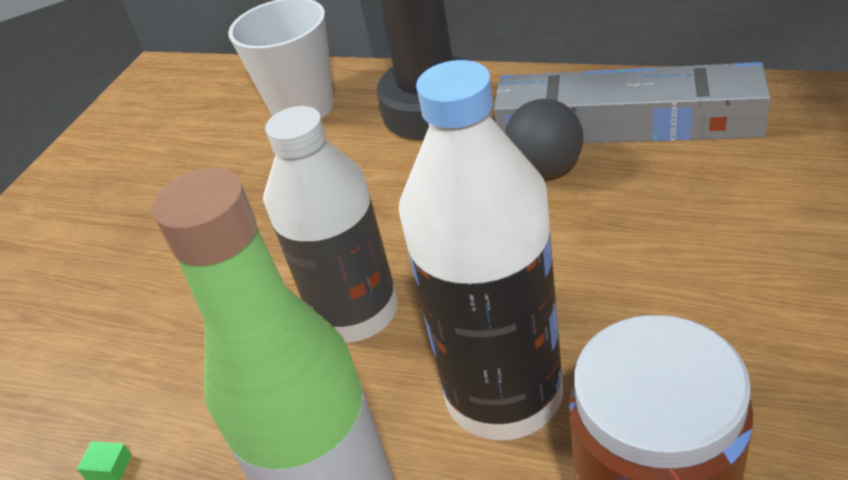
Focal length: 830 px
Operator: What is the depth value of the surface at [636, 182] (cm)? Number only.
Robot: 58.9
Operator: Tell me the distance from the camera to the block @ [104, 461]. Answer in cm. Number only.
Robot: 47.2
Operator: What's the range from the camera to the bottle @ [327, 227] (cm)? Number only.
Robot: 45.9
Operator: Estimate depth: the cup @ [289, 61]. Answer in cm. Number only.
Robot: 66.1
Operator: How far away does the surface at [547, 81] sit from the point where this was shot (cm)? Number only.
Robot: 63.7
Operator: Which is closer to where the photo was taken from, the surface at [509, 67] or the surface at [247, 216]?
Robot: surface at [247, 216]
